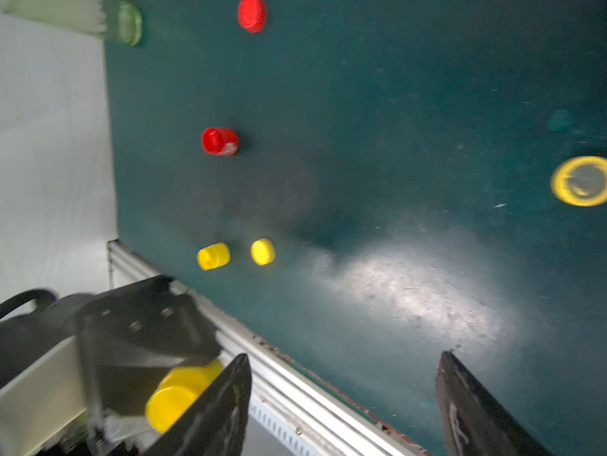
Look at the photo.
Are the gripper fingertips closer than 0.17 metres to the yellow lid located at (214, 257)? no
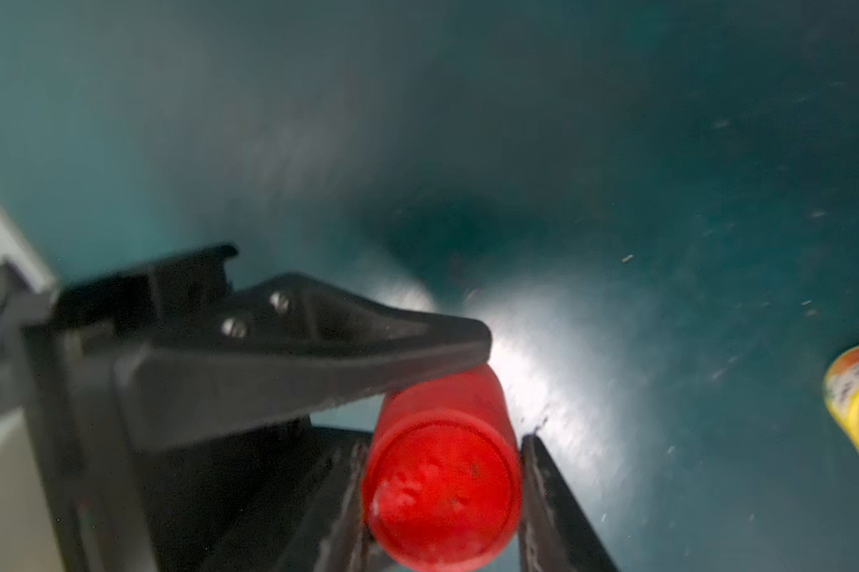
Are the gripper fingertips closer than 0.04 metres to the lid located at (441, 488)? yes
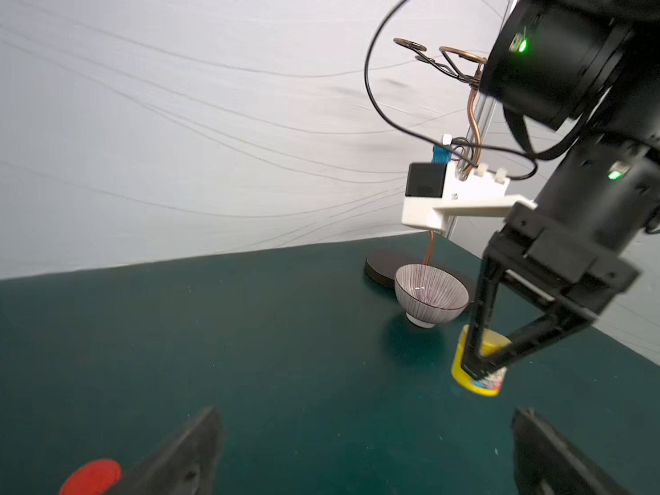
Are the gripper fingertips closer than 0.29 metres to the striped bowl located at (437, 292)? no
